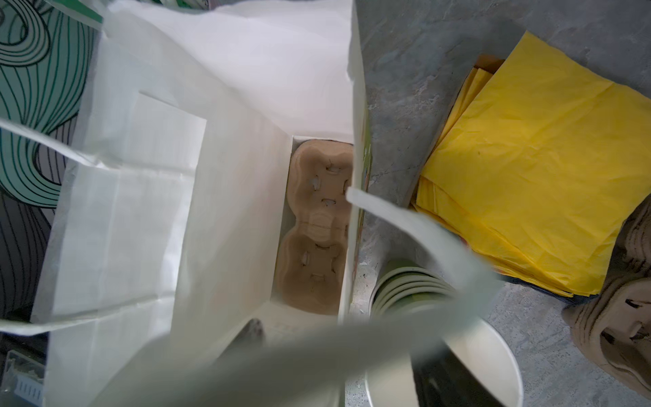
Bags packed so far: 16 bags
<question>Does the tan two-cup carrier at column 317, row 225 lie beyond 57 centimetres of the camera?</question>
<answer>nope</answer>
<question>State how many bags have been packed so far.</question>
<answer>16 bags</answer>
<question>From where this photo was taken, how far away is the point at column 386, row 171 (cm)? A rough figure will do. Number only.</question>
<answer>34</answer>
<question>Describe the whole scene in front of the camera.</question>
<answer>An open white paper bag with handles stands on a grey surface, with a brown molded cup carrier inside it. To its right are nested paper cups, a pile of yellow paper-like sheets or bags, and more brown carriers at the edge. A patterned teal and dark material is visible on the left.</answer>
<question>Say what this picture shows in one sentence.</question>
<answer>It shows a view down into an open white paper bag holding a brown cup carrier, with stacked cups, yellow paper-like items and more carriers beside it.</answer>
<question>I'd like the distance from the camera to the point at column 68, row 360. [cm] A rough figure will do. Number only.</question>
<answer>11</answer>
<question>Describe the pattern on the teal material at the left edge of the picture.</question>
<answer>It has dark curving lines that form nested, rounded swirls.</answer>
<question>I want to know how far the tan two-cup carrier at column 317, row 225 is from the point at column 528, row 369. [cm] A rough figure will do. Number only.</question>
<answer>34</answer>
